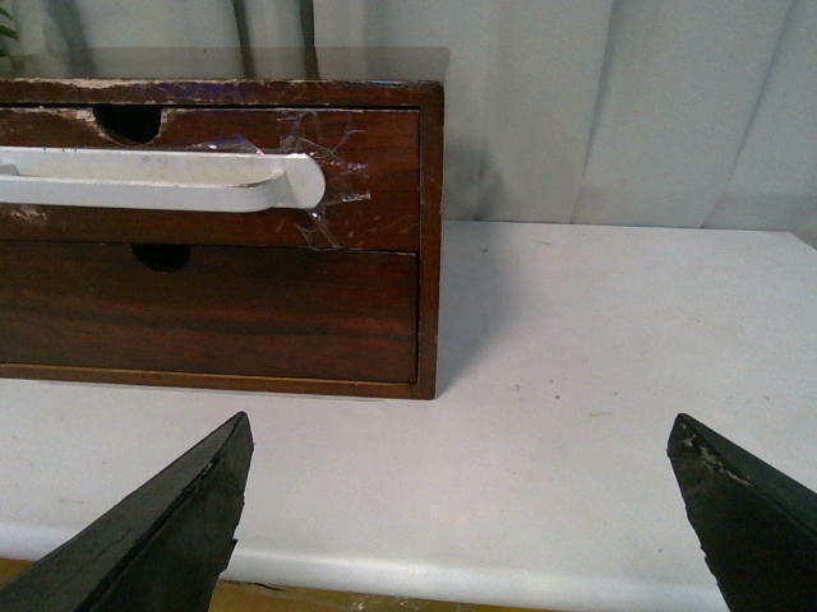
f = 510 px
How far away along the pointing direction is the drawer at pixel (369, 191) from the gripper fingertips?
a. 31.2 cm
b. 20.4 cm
b.
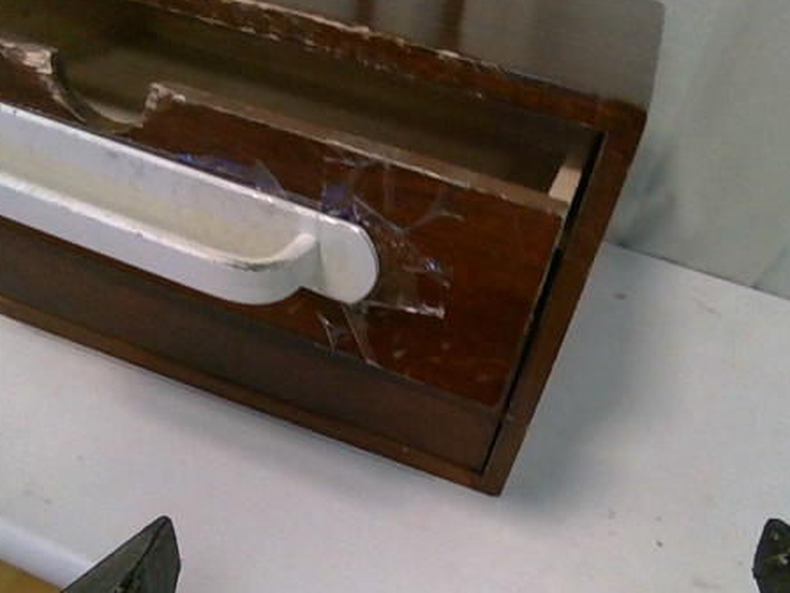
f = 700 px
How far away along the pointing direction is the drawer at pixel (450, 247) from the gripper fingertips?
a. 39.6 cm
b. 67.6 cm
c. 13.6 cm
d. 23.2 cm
c.
